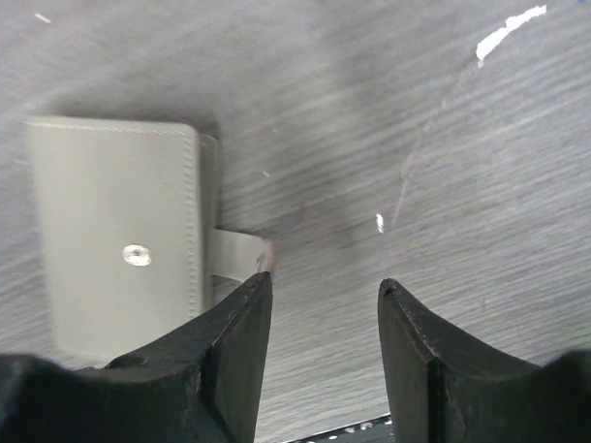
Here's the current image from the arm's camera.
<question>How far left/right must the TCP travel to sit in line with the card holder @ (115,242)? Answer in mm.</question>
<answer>left by 83</answer>
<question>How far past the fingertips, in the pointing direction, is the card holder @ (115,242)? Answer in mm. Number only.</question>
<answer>24</answer>
